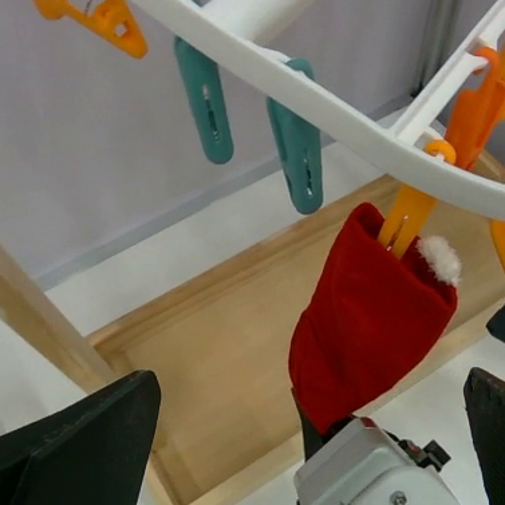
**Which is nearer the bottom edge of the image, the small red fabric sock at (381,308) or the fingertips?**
The fingertips.

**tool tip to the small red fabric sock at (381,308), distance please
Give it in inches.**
4.4 inches.

